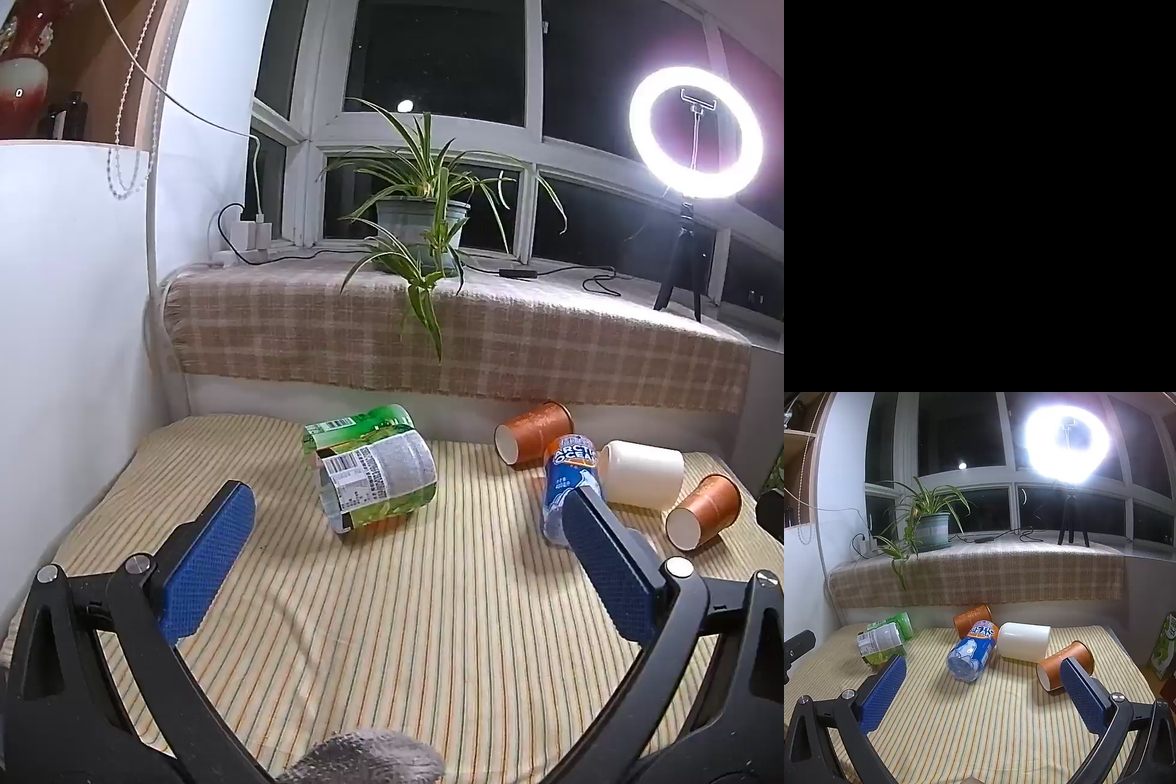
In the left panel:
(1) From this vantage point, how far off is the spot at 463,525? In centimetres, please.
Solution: 34.9 centimetres
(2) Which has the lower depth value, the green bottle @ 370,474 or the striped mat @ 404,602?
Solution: The striped mat
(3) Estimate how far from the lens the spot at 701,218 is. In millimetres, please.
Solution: 954 millimetres
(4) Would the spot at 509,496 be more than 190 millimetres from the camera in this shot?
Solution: Yep
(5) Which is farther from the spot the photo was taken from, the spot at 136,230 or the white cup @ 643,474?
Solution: The spot at 136,230
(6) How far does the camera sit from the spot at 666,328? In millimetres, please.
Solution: 412 millimetres
